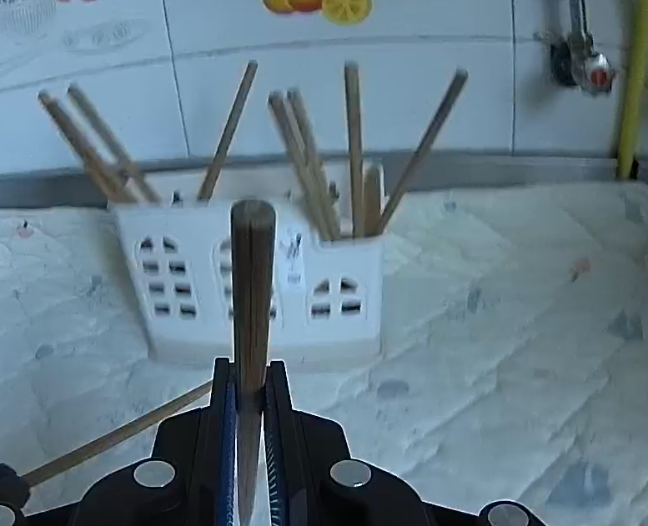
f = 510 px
The picture puts the holder at 328,298 at a depth of 15 inches.
In the real scene, the spot at 644,250 and the spot at 188,488 are separated by 21 inches, point to point.
The additional distance from the camera to the spot at 644,250, beyond the spot at 339,256, is 5 inches.
